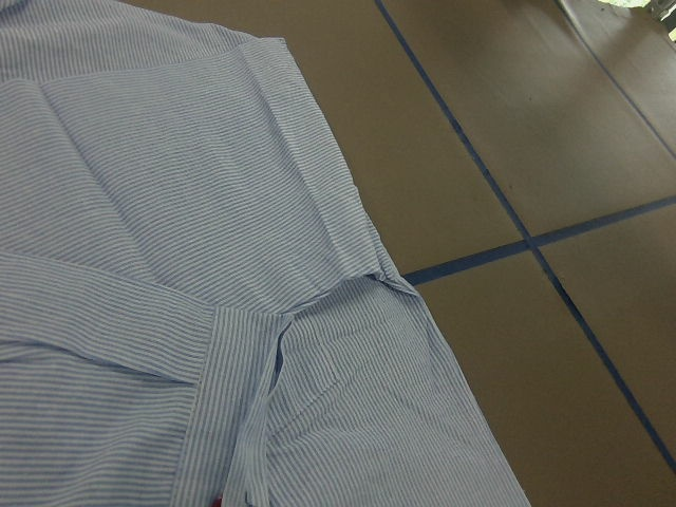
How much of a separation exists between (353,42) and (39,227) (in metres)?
0.32

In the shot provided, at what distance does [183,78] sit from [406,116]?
0.630 feet

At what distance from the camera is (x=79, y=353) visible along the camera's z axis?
0.714 feet

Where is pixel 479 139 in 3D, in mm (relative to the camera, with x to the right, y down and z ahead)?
(133, -111, 467)

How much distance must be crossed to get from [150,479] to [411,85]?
39.1 centimetres

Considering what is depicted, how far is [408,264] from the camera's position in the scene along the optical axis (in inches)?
13.55

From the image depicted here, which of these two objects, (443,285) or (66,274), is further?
(443,285)

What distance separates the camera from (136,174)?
0.928 ft

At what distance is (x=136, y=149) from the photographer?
291 mm

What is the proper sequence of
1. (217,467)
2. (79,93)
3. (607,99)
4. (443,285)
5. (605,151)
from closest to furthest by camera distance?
(217,467)
(79,93)
(443,285)
(605,151)
(607,99)

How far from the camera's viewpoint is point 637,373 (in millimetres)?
396

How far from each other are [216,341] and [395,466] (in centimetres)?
11.6

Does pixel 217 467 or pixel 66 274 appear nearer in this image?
pixel 217 467

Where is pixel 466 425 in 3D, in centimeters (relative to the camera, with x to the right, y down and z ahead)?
(7.7, 10.1, 29.5)

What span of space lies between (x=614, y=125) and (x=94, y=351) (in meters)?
0.65

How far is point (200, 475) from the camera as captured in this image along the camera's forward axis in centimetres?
21.2

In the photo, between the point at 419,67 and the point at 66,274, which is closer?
the point at 66,274

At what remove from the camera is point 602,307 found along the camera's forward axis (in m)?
0.42

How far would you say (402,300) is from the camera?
321 millimetres

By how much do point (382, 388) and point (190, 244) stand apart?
0.14 m

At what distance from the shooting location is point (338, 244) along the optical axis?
12.43 inches

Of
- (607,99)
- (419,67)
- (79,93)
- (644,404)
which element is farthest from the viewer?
(607,99)

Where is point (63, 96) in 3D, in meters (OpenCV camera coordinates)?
(-0.161, -0.094, 0.287)
